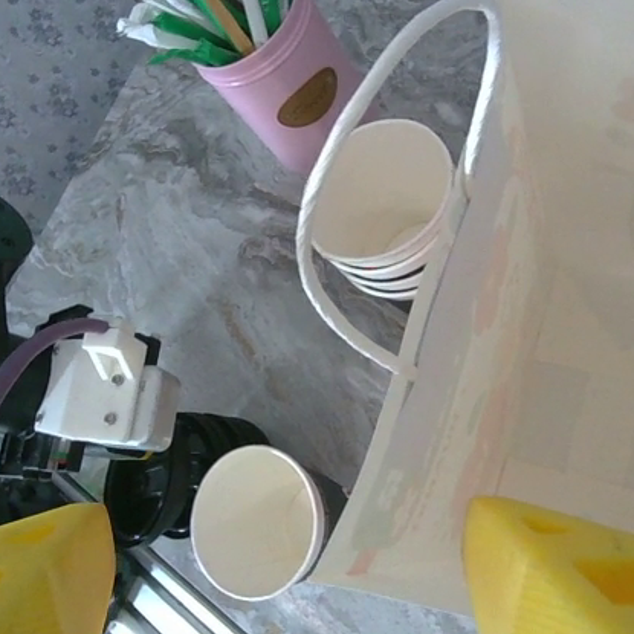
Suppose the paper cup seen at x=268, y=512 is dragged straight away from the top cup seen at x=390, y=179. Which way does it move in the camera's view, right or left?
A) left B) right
A) left
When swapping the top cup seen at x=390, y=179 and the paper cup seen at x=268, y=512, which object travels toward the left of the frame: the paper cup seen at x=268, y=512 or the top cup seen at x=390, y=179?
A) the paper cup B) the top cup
B) the top cup
